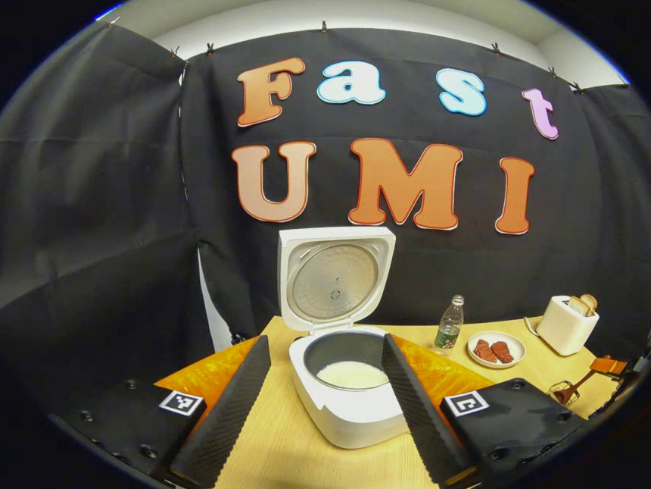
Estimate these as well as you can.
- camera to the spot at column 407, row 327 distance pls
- 30.8 inches.
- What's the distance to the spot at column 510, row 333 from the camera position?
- 24.6 inches.
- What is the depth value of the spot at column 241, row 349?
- 4.9 inches.
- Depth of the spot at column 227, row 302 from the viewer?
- 40.8 inches.
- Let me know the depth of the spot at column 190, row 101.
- 30.4 inches.
